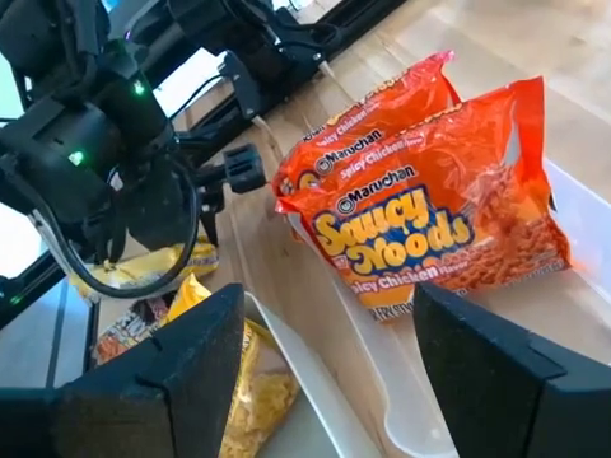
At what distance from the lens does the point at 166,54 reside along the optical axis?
2.498ft

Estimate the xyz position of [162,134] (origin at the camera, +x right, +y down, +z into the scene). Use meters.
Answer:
(-0.119, -0.079, 0.338)

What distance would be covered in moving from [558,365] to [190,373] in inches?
2.26

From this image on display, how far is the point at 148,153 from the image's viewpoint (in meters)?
0.33

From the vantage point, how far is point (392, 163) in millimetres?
230

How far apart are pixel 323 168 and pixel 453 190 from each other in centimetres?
8.0

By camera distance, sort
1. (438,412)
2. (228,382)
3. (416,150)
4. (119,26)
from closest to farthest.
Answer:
(228,382)
(416,150)
(438,412)
(119,26)

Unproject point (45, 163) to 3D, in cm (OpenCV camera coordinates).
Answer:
(-16.7, -4.2, 25.6)

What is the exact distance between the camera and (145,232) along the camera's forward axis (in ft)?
1.10

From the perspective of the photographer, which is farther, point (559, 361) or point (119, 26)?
point (119, 26)

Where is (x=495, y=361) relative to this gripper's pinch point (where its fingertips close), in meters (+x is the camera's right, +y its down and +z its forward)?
(0.025, 0.004, -0.040)

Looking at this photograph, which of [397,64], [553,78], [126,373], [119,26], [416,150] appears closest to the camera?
[126,373]

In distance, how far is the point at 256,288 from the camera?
1.299 feet

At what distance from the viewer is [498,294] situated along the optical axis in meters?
0.27

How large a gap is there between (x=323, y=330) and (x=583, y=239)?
189 mm

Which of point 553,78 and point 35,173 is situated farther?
point 553,78

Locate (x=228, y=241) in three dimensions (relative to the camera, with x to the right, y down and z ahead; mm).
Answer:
(-86, 13, 457)

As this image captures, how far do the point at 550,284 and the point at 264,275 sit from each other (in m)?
0.24

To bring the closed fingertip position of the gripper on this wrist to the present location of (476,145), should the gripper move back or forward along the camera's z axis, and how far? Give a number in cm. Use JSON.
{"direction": "forward", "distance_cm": 10.3}

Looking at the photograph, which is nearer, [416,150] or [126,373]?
[126,373]

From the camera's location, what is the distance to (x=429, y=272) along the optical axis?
249mm

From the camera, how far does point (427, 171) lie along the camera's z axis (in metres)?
0.23

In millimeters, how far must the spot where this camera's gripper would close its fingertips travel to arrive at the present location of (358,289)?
169

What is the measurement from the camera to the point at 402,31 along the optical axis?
1.561 feet

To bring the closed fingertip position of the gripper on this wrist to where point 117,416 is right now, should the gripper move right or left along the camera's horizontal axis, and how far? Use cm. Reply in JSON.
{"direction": "left", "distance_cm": 2.7}

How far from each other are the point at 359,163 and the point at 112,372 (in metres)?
0.19

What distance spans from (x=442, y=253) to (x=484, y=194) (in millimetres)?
42
